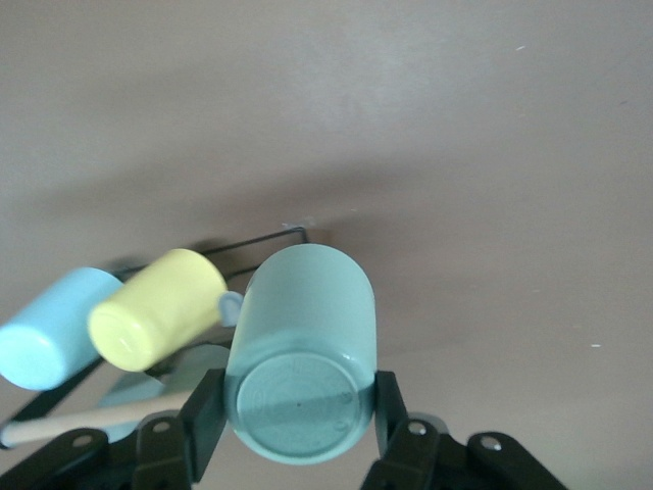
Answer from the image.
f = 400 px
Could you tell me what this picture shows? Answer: It shows blue, yellow and teal cups on a dark wire rack against a plain greyish wall, with black gripper jaws in front.
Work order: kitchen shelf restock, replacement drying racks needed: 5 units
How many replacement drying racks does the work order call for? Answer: 5 units
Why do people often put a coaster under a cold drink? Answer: A coaster catches the moisture that drips down the glass so it doesn't mark the table.
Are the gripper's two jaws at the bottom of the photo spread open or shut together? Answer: Open
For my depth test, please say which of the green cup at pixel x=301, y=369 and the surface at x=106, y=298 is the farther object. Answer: the surface at x=106, y=298
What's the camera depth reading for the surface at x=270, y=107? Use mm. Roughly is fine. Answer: ~376 mm
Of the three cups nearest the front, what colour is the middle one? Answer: The middle cup is pale yellow.
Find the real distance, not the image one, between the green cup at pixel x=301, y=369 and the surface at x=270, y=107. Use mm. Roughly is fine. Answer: ~300 mm
